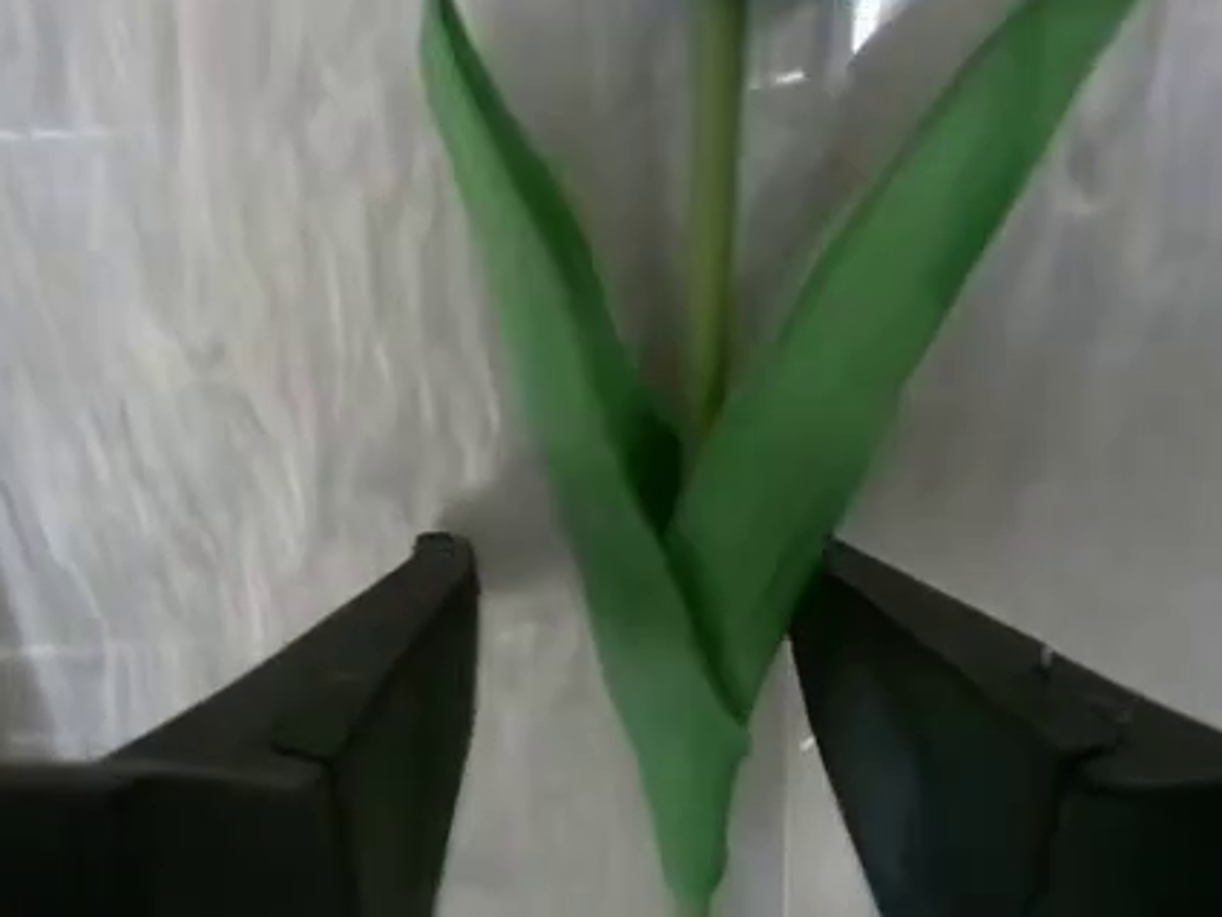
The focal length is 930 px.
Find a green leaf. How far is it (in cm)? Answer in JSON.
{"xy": [806, 418], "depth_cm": 8.7}
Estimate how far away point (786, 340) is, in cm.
8.6
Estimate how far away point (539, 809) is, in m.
0.116
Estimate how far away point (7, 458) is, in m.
0.102
